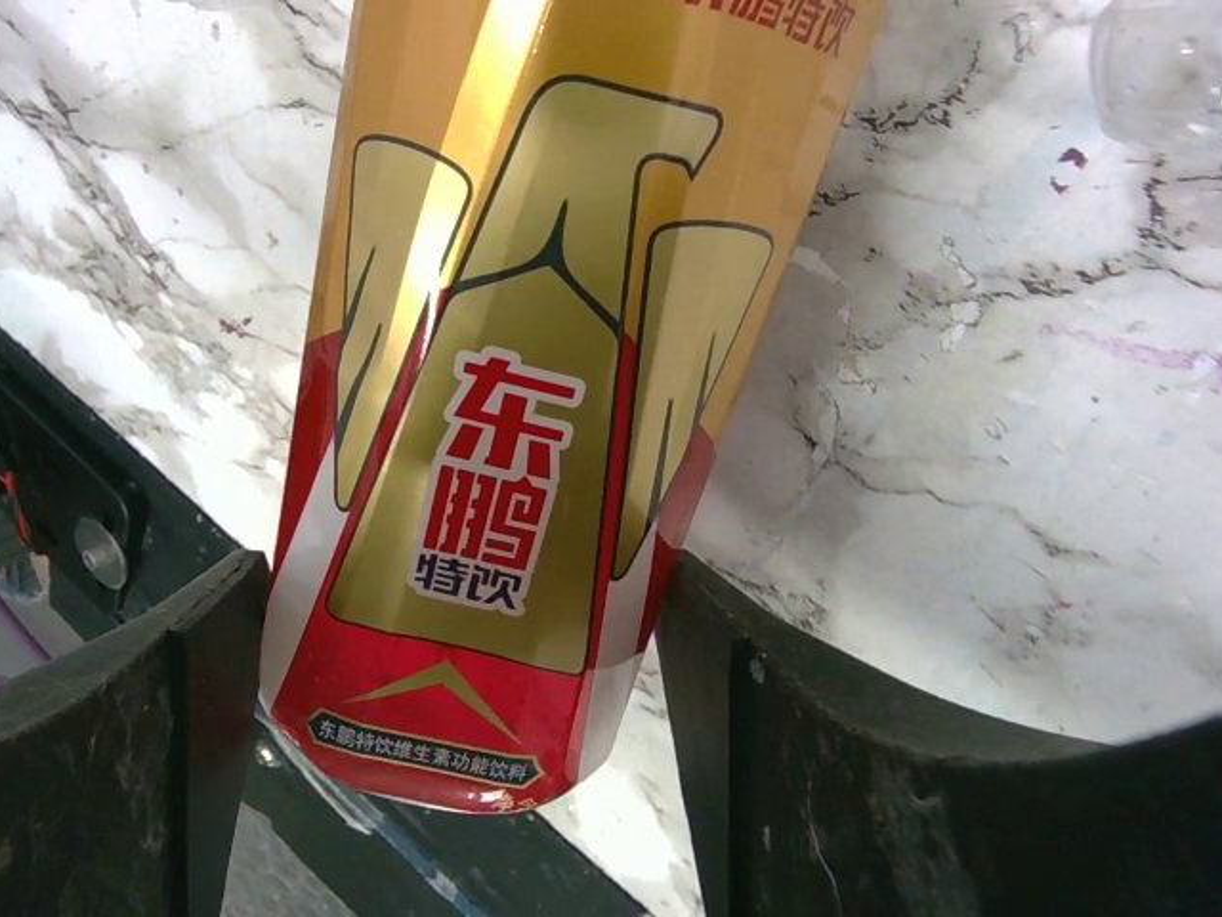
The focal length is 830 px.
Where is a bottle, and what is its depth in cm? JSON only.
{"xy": [585, 142], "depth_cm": 9.1}
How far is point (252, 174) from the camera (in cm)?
21.4
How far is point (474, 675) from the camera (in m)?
0.121
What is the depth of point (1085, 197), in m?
0.123
